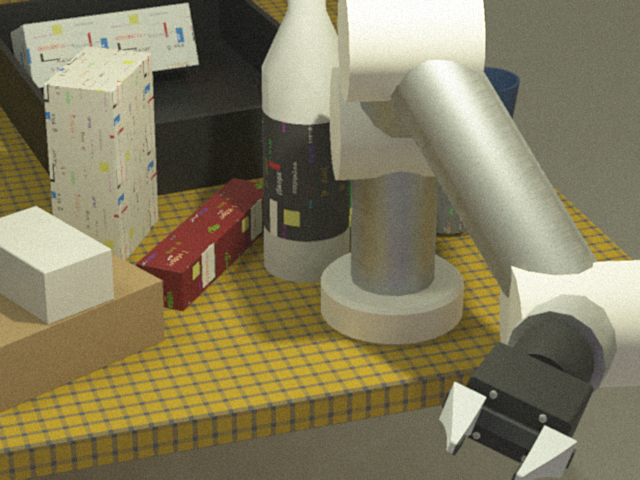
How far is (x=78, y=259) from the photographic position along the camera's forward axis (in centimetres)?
136.4

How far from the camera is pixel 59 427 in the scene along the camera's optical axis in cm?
133.8

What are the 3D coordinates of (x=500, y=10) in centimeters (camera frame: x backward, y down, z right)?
(-423.6, -55.0, 43.2)

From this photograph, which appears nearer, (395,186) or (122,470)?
(395,186)

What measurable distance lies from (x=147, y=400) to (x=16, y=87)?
1.830 ft

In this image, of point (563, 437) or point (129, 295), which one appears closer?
point (563, 437)

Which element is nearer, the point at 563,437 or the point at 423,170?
the point at 563,437

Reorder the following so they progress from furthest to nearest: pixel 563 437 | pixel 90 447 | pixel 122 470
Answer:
pixel 122 470, pixel 90 447, pixel 563 437

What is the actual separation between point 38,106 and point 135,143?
0.208 m

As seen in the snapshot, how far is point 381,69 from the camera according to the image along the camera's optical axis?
128.7cm

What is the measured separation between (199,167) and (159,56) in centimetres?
25.3

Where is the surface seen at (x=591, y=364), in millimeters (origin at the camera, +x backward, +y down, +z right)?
(-1197, 84, 184)

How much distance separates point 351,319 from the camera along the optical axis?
144.8 centimetres

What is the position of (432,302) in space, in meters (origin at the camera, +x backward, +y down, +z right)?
(-1.444, 0.051, 0.092)

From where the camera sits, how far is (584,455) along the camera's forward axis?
2514 mm

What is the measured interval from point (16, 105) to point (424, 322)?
23.55 inches

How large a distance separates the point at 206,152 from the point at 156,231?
113 mm

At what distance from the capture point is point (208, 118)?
1696 mm

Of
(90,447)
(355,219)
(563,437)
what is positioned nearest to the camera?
(563,437)

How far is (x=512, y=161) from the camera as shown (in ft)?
4.173

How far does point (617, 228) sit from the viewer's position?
3.173 metres

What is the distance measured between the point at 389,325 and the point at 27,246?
297mm

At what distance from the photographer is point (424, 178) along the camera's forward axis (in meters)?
1.416
